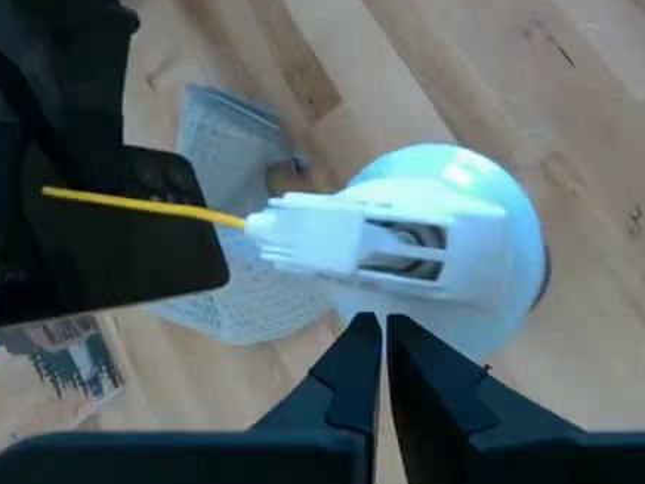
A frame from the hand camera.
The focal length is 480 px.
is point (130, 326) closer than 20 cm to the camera Nope.
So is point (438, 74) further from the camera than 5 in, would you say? Yep.
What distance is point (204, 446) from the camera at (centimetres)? 3.4 cm.
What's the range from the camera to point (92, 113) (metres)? 0.198 m.
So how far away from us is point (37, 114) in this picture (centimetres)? 19.0 cm.
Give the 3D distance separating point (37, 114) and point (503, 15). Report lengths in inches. 10.0 in.
